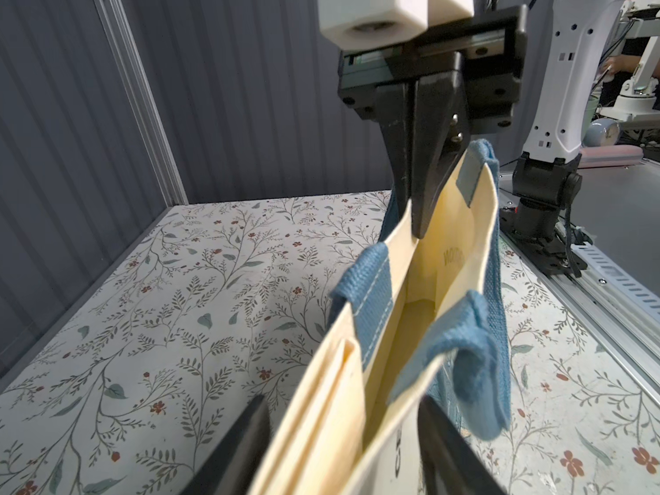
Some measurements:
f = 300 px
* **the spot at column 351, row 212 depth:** 26.1 inches
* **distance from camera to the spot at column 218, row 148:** 29.7 inches
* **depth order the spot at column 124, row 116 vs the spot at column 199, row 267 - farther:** The spot at column 124, row 116
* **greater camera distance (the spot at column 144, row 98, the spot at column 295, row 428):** The spot at column 144, row 98
